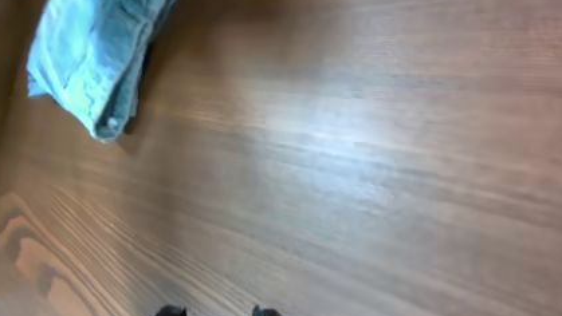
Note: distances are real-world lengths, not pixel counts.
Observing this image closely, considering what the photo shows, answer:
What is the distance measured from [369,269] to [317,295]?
4.3 centimetres

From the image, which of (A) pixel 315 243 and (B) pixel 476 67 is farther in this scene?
(A) pixel 315 243

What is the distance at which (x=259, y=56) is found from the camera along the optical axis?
377 millimetres

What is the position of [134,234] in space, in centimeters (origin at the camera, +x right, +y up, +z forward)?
(-15.3, -8.1, 43.7)

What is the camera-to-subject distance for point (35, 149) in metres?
0.627

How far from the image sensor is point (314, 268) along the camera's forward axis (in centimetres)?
30.9

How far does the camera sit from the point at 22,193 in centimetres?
63.1

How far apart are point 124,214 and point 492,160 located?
1.160 ft

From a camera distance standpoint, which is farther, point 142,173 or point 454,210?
point 142,173

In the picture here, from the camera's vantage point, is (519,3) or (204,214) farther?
(204,214)

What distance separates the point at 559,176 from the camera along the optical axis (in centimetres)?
23.9

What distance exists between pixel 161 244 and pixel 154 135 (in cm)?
11.5

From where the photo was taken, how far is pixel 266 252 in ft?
1.101

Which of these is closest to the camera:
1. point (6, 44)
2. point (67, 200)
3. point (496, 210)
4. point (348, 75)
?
point (496, 210)

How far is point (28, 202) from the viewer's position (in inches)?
24.08

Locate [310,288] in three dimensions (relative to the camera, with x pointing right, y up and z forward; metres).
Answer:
(0.019, -0.091, 0.307)

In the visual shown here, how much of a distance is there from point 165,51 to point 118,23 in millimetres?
56

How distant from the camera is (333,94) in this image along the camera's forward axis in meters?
0.327

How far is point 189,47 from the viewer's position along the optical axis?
1.439 ft

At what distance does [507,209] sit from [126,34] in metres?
0.367

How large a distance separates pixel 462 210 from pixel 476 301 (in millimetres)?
49

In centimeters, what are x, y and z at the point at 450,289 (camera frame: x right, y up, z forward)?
(9.3, -7.4, 25.7)

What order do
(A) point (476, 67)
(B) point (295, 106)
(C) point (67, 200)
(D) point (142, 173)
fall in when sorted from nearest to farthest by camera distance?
(A) point (476, 67) → (B) point (295, 106) → (D) point (142, 173) → (C) point (67, 200)
